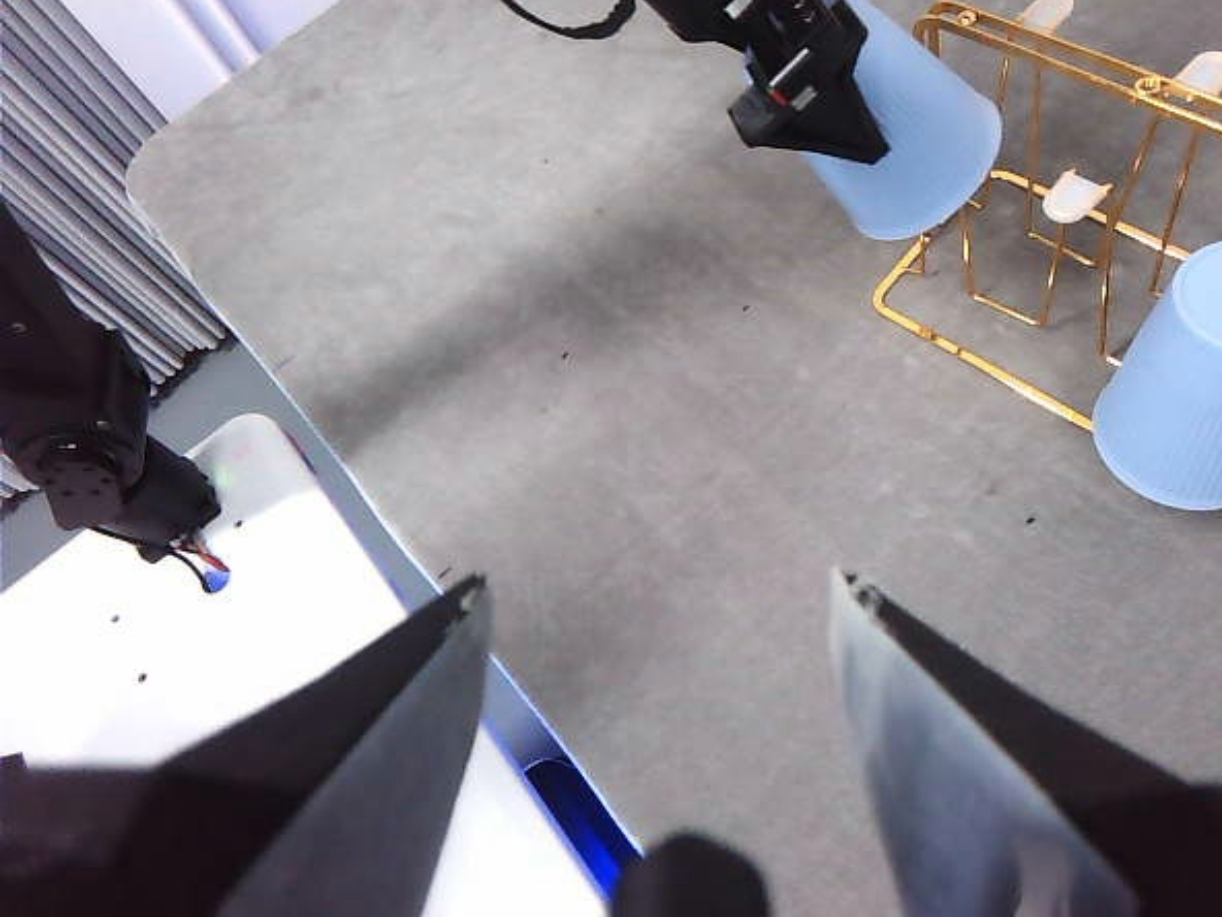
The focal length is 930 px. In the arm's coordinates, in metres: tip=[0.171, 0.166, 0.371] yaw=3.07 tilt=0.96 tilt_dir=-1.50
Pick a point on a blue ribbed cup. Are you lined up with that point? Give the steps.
Blue ribbed cup: pixel (1194, 416)
Spot straight below the gripper: (823, 910)
Gap right in the image: about 0.169 m
Gap up in the image: about 0.166 m
Image right, in the arm's axes = (cos(yaw), sin(yaw)) = (cos(3.07), sin(3.07)) = (-0.997, 0.072)
Image up, in the arm's axes = (-sin(yaw), cos(yaw)) = (-0.072, -0.997)
Move = gap right * image right + gap up * image up = 0.169 * (-0.997, 0.072) + 0.166 * (-0.072, -0.997) = (-0.180, -0.153) m
Goal = tip + move = (0.171, 0.166) + (-0.180, -0.153) = (-0.009, 0.013) m
Length of the move = sqrt((-0.180)^2 + (-0.153)^2) = 0.236 m
Lined up (within 0.02 m)? 0.236 >= 0.02, so no
